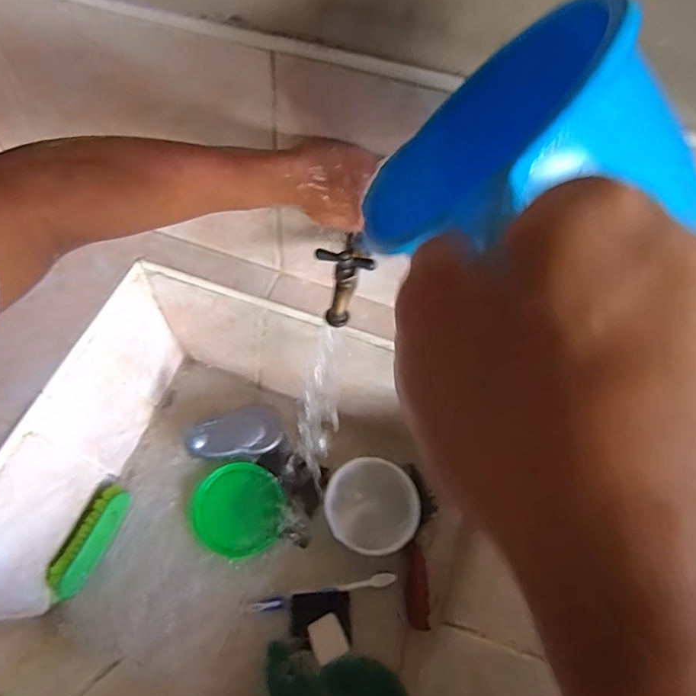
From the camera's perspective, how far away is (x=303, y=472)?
26.62 inches

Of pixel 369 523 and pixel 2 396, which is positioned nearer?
pixel 2 396

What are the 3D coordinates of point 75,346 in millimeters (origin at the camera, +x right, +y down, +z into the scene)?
(-329, -2, 544)

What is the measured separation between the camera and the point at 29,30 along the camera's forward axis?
0.416 meters

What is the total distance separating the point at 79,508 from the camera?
0.584 meters

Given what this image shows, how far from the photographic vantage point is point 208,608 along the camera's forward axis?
58.8 centimetres

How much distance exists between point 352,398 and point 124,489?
326 mm

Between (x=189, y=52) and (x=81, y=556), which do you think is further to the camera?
(x=81, y=556)

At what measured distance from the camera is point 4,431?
0.495 meters

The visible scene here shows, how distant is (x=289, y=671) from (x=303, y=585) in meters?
0.088

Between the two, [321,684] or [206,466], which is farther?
[206,466]

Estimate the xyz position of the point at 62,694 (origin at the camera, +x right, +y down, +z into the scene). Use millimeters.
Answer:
(-269, 322, 443)

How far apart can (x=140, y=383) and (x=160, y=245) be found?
0.639 ft

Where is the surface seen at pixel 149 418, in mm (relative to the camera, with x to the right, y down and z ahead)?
(-291, 102, 677)

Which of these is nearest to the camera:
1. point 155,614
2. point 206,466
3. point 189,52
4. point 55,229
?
point 55,229

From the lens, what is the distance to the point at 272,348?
2.163ft

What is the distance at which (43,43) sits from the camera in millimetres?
423

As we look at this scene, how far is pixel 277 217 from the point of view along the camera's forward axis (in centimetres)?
54.6

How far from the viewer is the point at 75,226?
0.818 feet

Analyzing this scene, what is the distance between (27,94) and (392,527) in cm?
66.4

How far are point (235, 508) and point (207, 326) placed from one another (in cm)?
25.2

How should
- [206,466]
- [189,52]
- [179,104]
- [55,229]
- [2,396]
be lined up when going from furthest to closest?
[206,466]
[2,396]
[179,104]
[189,52]
[55,229]

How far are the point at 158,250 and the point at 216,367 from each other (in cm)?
19.9
